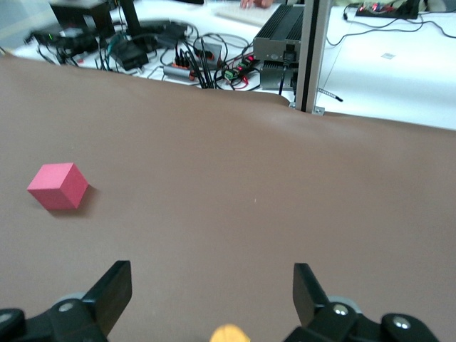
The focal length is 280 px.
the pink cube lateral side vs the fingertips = left
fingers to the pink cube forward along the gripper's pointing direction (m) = 0.288
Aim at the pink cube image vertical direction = up
